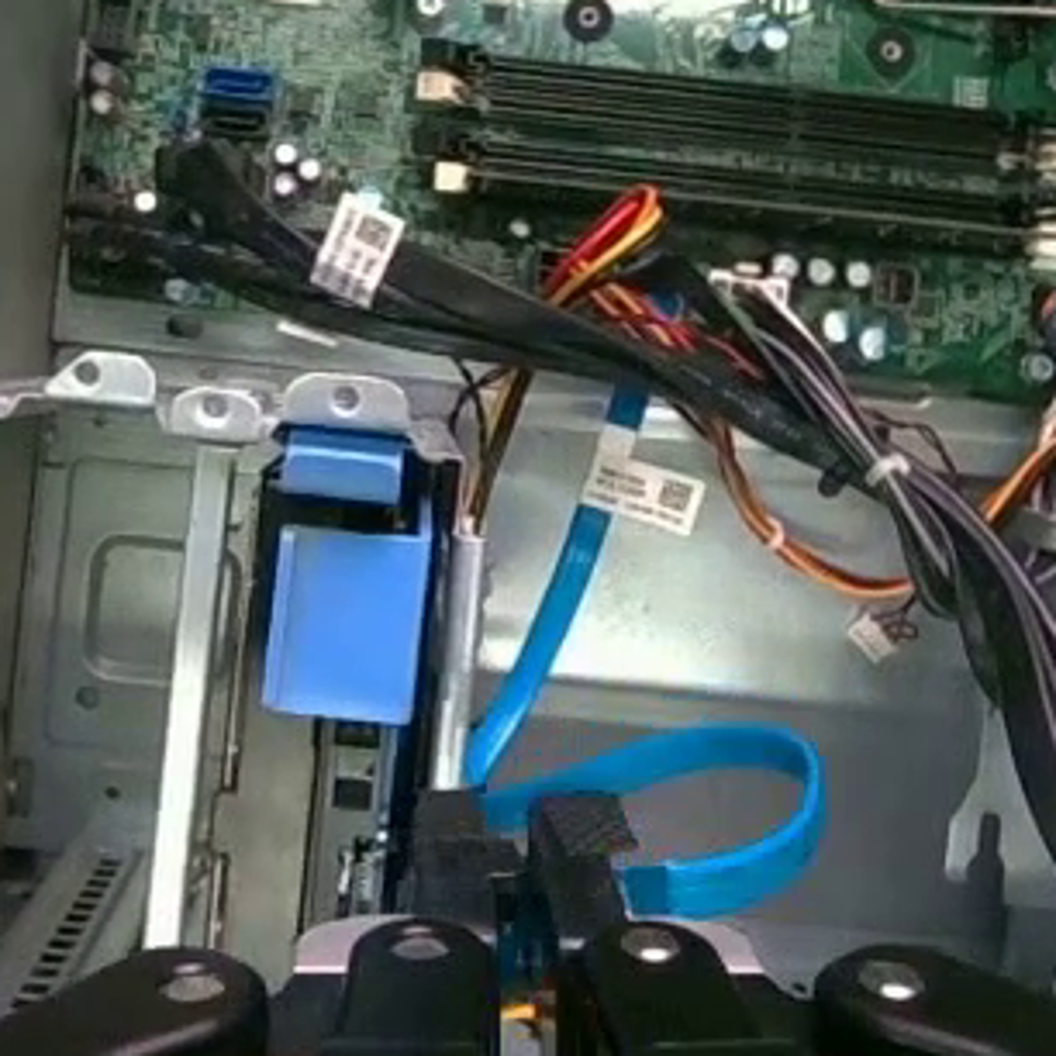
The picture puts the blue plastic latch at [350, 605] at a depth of 8 inches.
